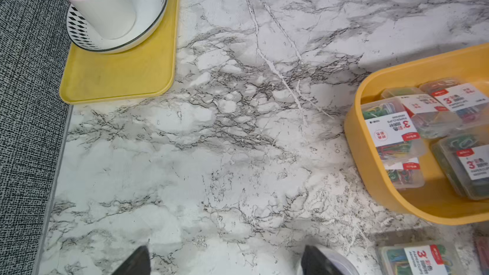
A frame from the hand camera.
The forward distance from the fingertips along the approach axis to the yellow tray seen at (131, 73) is 12.1 inches.
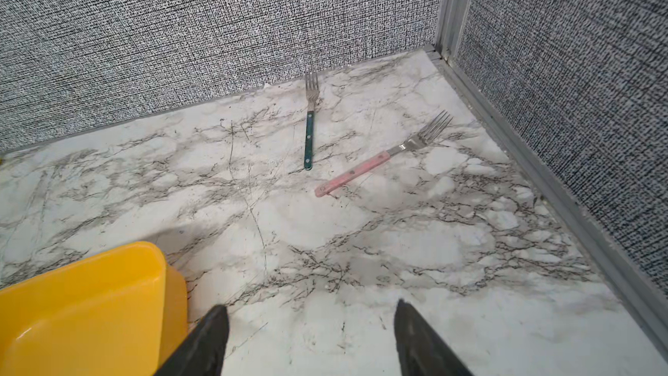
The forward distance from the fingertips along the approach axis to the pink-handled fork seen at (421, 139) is 12.0 inches.
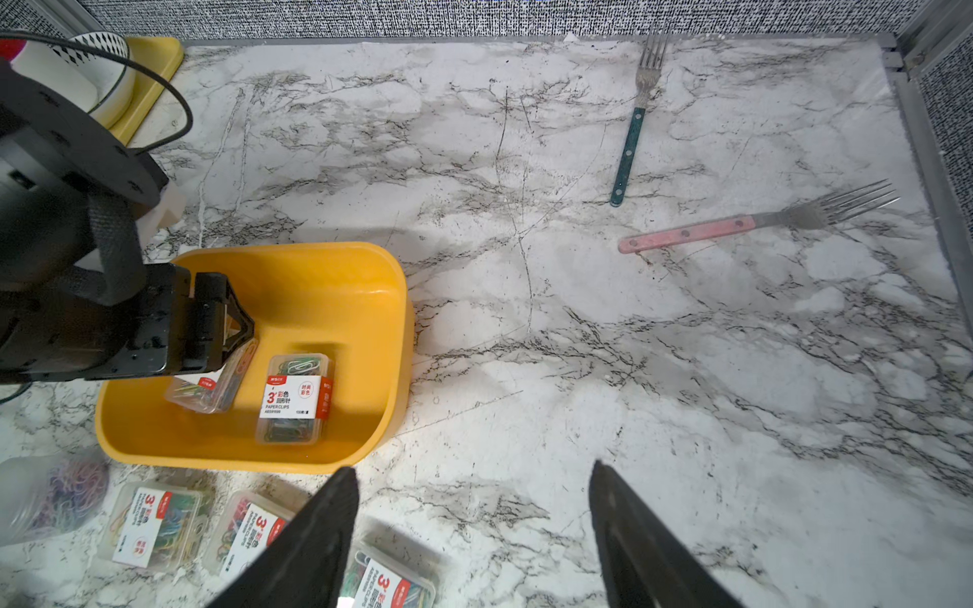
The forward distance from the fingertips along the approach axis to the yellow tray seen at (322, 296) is 9.6 inches.
